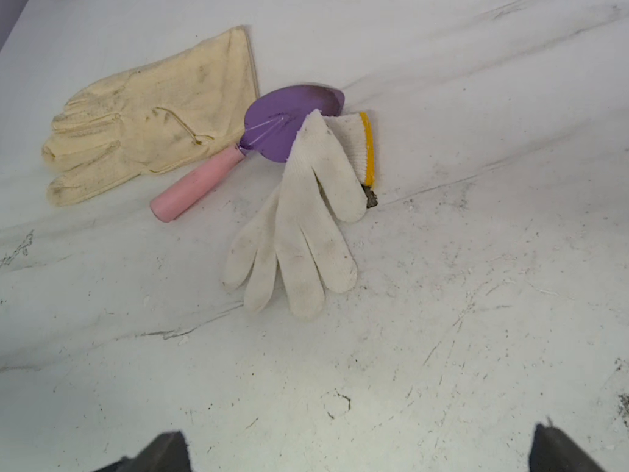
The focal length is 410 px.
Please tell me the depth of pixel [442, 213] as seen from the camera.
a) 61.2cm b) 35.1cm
b) 35.1cm
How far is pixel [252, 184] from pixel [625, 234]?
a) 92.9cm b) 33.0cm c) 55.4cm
b) 33.0cm
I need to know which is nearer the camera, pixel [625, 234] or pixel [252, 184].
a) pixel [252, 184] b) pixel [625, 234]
b) pixel [625, 234]
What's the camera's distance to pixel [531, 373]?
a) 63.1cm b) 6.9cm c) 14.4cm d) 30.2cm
d) 30.2cm
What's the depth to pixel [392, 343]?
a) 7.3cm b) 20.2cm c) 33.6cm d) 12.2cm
c) 33.6cm
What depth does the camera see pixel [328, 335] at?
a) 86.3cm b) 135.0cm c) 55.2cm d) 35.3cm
d) 35.3cm
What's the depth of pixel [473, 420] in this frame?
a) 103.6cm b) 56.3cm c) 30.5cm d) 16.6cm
c) 30.5cm
